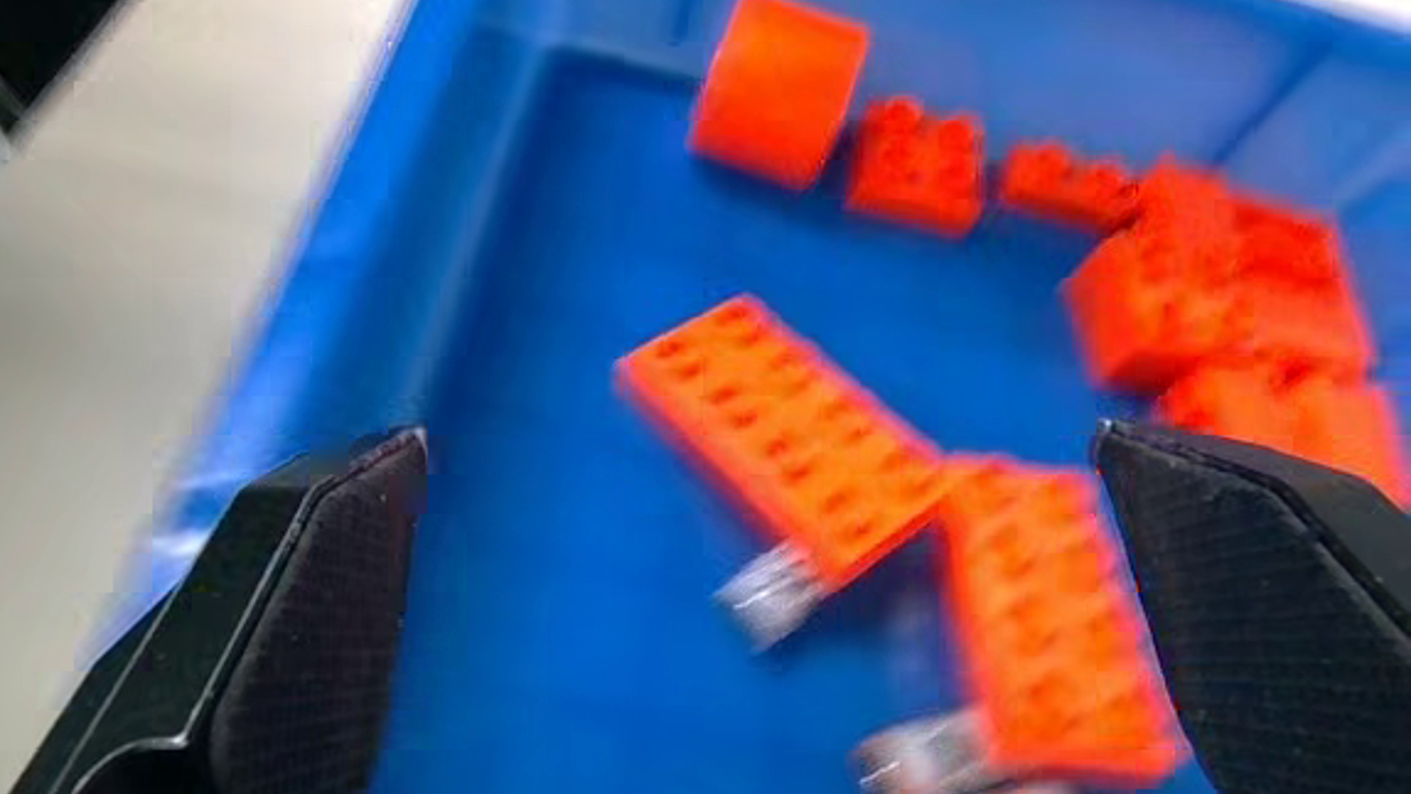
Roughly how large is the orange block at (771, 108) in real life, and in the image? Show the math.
Actual size ≈ 4.0 cm
Edges: (748, 171), (809, 8)
Apparent size = √((809 − 748)² + (171 − 8)²) = 174 px
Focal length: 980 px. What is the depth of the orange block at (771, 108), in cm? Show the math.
Distance from the camera = focal length × actual size / apparent size = 980 × 4.0 / 174 = 22.5 cm
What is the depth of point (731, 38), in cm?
22.5
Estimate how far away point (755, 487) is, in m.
0.184
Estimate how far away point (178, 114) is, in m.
0.233
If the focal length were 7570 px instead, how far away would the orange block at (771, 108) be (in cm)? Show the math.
Distance from the camera = focal length × actual size / apparent size = 7570 × 4.0 / 174 = 174.0 cm
